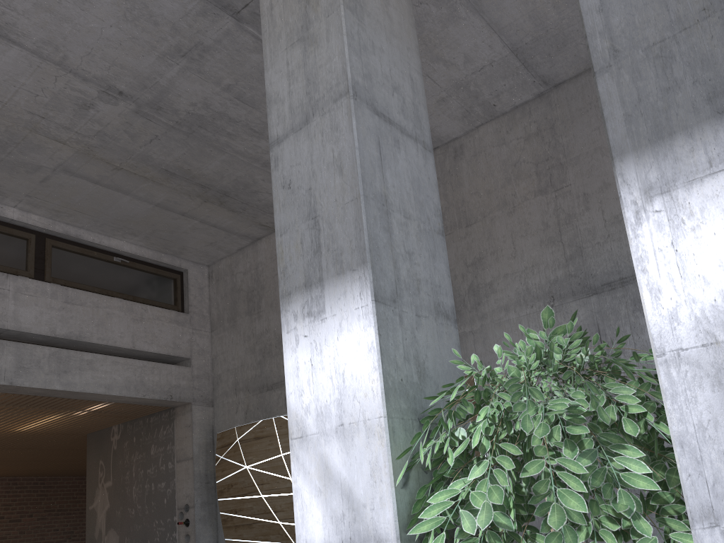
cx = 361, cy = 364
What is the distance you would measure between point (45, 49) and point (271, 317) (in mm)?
3549

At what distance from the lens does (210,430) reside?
766 cm

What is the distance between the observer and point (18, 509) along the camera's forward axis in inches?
515

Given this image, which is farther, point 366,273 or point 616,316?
point 616,316

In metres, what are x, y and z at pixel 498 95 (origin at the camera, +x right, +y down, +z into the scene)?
(1.19, -2.34, 5.37)

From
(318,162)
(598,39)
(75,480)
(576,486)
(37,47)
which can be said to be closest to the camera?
(576,486)

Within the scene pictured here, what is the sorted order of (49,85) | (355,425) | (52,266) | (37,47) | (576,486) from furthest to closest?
1. (52,266)
2. (49,85)
3. (37,47)
4. (355,425)
5. (576,486)

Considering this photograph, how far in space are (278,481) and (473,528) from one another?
5248mm

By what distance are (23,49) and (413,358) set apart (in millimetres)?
4149

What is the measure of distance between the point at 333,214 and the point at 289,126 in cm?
45

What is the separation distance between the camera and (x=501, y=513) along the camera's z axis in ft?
4.91

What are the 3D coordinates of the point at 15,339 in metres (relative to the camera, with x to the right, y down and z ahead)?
(-3.57, -0.26, 6.39)

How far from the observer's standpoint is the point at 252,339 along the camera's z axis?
7469 millimetres

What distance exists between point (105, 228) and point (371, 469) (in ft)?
20.4

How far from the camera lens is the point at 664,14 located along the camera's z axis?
143 centimetres

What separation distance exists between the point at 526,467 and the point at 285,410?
5.68 m

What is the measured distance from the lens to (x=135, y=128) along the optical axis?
5.34m

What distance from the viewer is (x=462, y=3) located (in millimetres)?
4367

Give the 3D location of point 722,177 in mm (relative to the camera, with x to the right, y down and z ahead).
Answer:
(760, -394, 1306)

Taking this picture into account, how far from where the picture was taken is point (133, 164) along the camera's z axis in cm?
585

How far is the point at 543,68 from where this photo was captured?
510 cm

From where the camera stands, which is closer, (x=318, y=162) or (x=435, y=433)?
(x=435, y=433)

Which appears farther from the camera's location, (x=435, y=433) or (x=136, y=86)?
(x=136, y=86)
